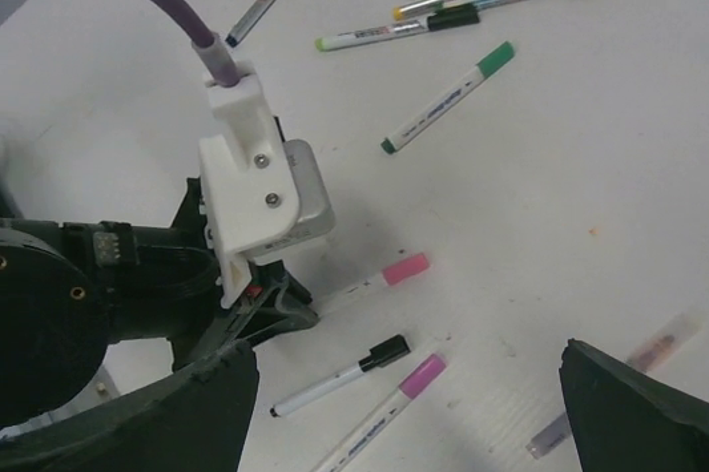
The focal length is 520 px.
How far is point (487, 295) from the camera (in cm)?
34.0
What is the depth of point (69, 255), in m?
0.225
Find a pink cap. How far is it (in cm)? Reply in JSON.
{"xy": [434, 366], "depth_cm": 33.0}
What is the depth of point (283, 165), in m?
0.205
